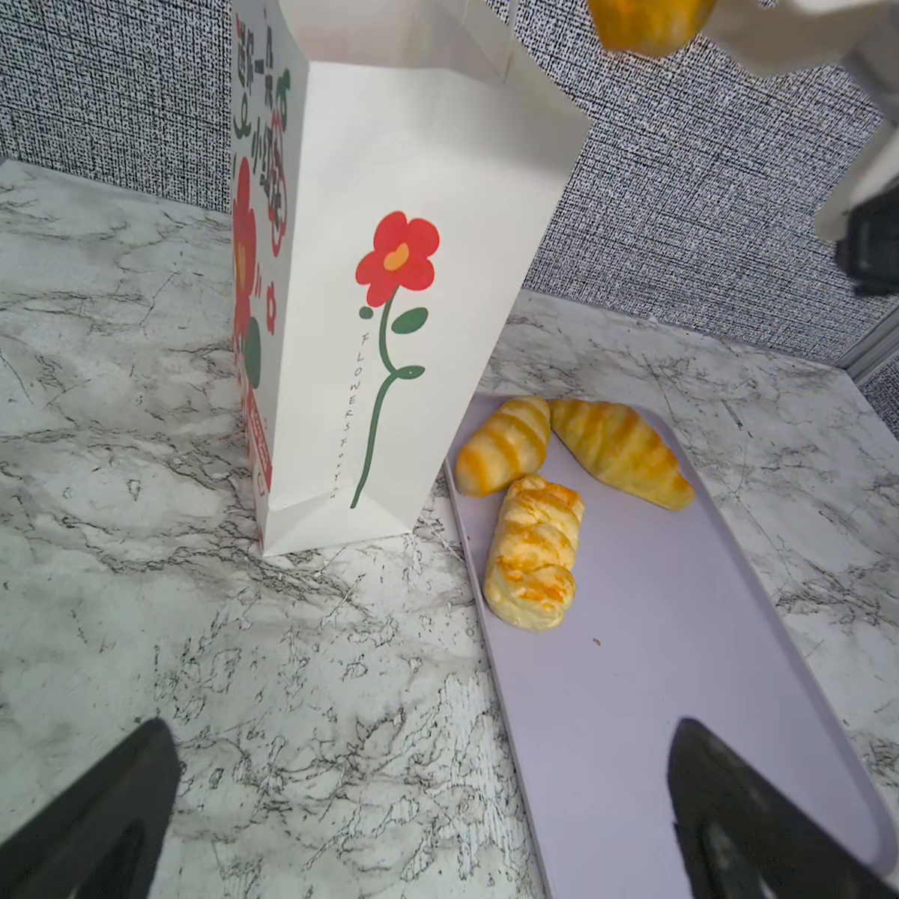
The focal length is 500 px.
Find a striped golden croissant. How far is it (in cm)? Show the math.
Position in the image: (613, 441)
Opposite edges: (571, 400), (680, 509)
Apparent span = √((680 - 571)² + (509 - 400)²) = 154 px
Actual span ≈ 13.5 cm
Distance = focal length · actual span / apparent span = 500 · 13.5 / 154 = 43.8 cm
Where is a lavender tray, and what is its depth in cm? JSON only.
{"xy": [673, 644], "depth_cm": 38.6}
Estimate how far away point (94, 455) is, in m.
0.345
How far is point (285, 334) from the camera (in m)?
0.209
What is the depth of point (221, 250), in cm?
51.0
